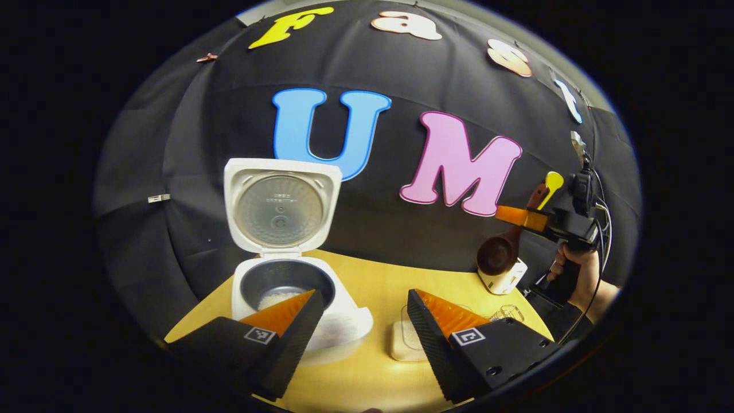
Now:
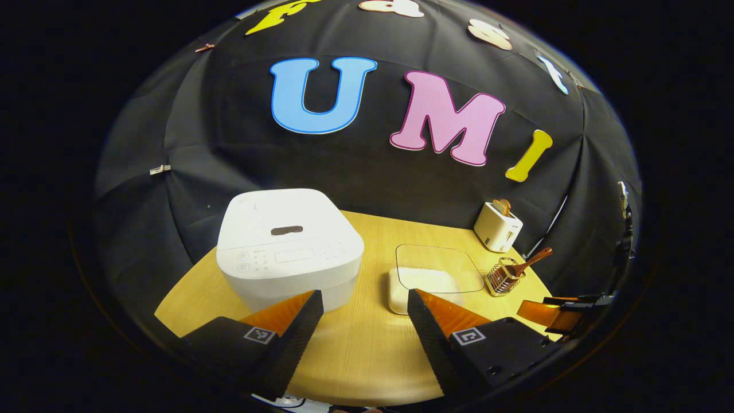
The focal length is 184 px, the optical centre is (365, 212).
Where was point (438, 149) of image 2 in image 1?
[449, 202]
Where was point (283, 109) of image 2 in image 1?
[286, 151]
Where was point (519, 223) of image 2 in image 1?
[524, 267]
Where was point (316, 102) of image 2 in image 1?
[323, 146]
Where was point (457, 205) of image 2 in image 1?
[463, 252]
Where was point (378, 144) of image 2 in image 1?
[387, 197]
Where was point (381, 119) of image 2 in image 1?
[392, 166]
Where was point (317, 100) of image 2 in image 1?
[324, 143]
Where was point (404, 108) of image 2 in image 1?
[418, 157]
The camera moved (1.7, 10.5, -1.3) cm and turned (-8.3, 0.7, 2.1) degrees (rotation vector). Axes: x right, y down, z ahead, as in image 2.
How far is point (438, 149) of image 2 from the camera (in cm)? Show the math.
Same point in image 1: (449, 202)
Lens distortion: too large to triangulate
Depth by eye: about 53.3 cm
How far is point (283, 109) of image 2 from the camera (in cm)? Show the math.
Same point in image 1: (286, 151)
Lens distortion: too large to triangulate
Depth by eye: about 45.0 cm
